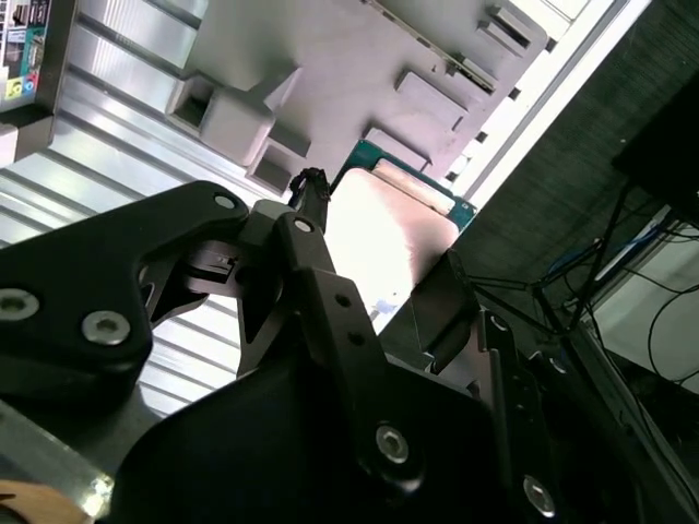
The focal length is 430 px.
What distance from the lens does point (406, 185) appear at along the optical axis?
0.457ft

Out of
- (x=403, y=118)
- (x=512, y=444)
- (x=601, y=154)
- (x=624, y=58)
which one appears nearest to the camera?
(x=512, y=444)

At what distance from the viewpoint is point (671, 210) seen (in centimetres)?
100.4

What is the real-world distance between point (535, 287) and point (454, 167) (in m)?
1.024

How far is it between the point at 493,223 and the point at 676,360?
79.0cm

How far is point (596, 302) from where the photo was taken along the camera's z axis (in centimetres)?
128.2

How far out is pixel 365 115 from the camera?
0.339 m

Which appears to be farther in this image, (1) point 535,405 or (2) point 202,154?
(2) point 202,154

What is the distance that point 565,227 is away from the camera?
1.306 meters

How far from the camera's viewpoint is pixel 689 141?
1.065m

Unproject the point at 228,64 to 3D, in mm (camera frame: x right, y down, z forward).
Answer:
(-90, -146, 324)

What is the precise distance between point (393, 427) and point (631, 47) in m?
1.301

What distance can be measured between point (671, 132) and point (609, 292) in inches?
18.00

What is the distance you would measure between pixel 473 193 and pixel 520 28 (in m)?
0.134

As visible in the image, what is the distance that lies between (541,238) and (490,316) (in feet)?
4.366

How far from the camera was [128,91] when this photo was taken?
0.341m

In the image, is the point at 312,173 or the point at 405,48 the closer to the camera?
the point at 312,173

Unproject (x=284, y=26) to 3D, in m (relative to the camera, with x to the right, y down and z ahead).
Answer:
(-0.046, -0.167, 0.309)

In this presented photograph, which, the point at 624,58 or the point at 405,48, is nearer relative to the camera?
the point at 405,48

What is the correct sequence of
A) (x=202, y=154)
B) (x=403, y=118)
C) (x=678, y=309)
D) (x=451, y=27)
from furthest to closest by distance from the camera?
1. (x=678, y=309)
2. (x=202, y=154)
3. (x=403, y=118)
4. (x=451, y=27)

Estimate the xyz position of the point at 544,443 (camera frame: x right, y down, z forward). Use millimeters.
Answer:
(37, 35, 80)

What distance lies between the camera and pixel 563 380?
0.109m

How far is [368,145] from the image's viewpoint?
136 mm
